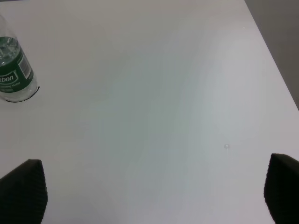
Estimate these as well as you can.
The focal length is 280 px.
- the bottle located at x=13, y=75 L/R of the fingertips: Left
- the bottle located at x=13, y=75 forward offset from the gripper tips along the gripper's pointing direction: 283 mm
